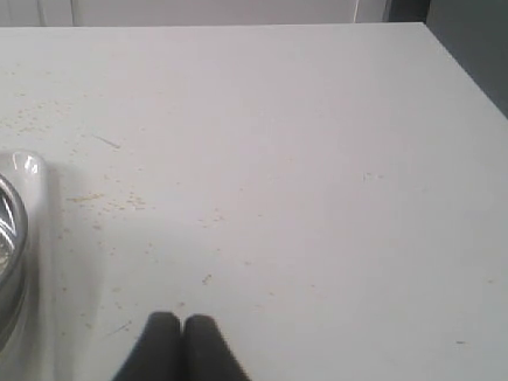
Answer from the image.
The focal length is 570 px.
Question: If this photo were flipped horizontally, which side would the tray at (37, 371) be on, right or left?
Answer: Right

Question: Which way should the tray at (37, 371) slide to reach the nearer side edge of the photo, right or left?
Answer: Left

